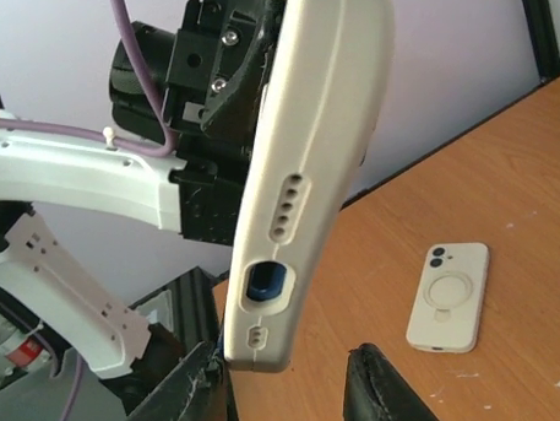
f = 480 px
(1) Would you say point [253, 399] lies more than 400 mm from where the camera is? (Y/N)
Solution: Y
(2) Does point [101, 374] appear closer to the camera than point [397, 59] in this picture? (Y/N)
Solution: Y
(3) For this image, determine the depth of point [17, 141]. In mm, please. Reply in plain English.
Solution: I'd say 359 mm.
(4) Figure out whether point [289, 60] or point [357, 297] is nearer the camera. Reply in plain English.
Solution: Looks like point [289, 60].
(5) i need the depth for point [537, 327]
In mm, please. Reply in plain English.
Solution: Point [537, 327] sits about 487 mm away.
